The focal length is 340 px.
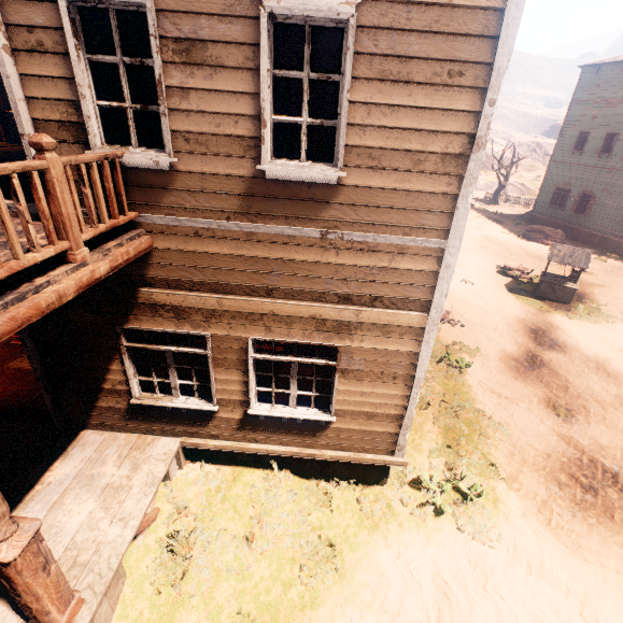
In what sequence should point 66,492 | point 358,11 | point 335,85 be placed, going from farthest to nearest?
point 335,85 > point 66,492 > point 358,11

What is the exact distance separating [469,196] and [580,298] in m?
15.7

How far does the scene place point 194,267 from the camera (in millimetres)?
4781

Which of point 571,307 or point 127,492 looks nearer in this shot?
point 127,492

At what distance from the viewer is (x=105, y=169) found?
3828mm

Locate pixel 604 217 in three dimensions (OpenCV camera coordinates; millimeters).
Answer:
(20097, -6410, 22847)

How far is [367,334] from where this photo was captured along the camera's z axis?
5.05 meters

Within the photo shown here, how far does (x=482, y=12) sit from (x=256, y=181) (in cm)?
282

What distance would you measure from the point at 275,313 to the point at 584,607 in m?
6.54

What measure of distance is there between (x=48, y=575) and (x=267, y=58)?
19.1 ft

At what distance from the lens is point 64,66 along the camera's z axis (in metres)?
3.77

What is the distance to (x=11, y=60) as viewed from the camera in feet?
12.3

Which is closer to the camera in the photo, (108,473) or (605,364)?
(108,473)

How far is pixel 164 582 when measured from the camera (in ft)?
16.5

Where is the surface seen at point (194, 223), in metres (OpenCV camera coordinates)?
(-1.50, -1.13, 4.46)

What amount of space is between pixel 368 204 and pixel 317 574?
558 cm

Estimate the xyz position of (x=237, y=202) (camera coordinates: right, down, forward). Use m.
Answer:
(-0.92, -1.35, 4.30)

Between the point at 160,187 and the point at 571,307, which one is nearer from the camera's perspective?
the point at 160,187

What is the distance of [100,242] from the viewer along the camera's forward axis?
160 inches

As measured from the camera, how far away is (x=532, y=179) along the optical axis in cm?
4617

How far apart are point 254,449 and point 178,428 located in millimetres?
1423

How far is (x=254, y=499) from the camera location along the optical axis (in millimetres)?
6168

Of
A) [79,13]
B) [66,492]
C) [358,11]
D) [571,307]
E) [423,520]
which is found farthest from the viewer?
[571,307]
